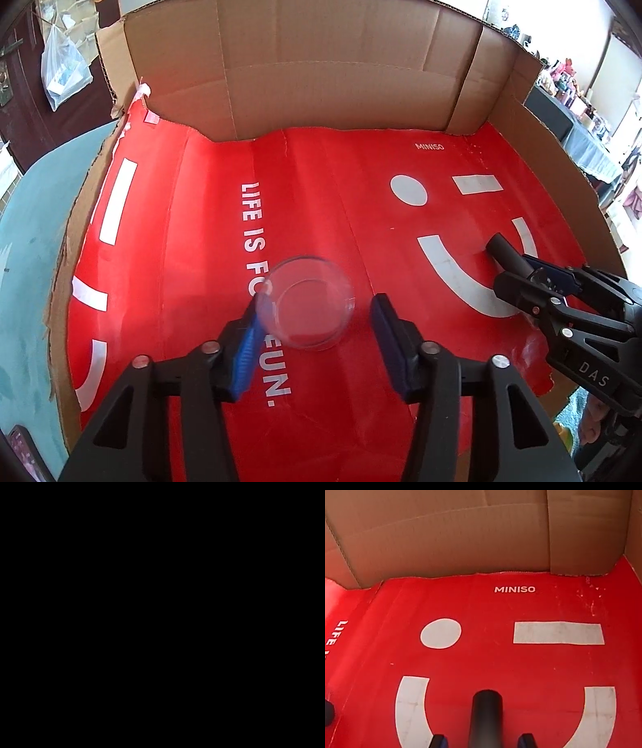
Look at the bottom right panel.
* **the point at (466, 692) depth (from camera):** 5.9 inches
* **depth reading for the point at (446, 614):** 8.2 inches
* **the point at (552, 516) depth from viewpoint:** 7.4 inches
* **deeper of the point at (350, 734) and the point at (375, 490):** the point at (375, 490)
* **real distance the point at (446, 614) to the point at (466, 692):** 3.1 inches
